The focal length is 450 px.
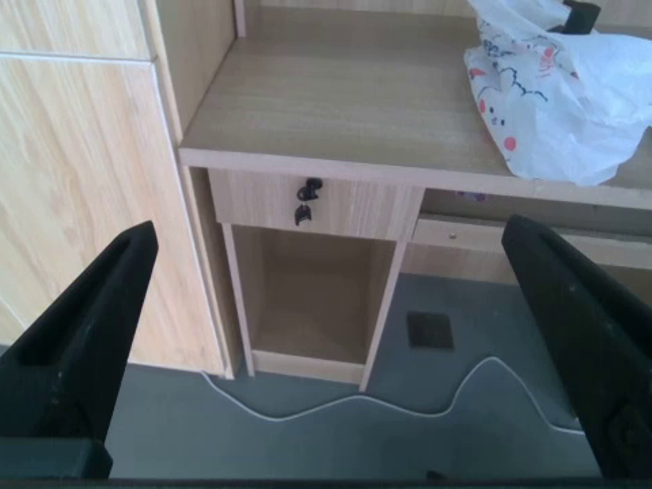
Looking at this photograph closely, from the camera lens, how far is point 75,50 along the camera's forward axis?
0.421m

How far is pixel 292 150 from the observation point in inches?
20.22

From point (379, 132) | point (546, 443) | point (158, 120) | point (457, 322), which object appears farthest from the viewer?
point (457, 322)

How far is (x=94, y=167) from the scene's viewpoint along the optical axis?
0.529 m

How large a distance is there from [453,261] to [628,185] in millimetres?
652

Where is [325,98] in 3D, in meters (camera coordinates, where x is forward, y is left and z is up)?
(0.595, 0.004, 0.191)

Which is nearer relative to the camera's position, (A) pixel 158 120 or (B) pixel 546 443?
(A) pixel 158 120

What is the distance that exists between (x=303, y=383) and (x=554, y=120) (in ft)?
2.424

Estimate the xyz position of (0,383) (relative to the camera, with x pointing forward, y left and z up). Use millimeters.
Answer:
(71, 55, -24)

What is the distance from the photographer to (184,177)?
0.546 metres

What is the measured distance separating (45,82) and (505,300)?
42.27 inches

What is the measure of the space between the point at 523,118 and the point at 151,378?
2.900 ft

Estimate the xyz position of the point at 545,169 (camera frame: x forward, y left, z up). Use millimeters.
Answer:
(490, -224, 78)

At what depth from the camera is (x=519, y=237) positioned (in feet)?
0.418

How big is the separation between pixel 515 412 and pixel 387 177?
28.63 inches

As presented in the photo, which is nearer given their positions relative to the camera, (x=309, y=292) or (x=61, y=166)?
(x=61, y=166)

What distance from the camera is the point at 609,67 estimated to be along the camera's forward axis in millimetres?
431

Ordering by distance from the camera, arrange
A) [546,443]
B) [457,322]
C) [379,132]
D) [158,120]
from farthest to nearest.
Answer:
[457,322], [546,443], [379,132], [158,120]

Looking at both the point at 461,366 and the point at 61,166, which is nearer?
the point at 61,166

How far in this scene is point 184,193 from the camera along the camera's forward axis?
556mm

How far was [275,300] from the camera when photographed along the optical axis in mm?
994

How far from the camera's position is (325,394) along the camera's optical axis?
0.986 metres

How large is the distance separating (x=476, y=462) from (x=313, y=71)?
803 millimetres
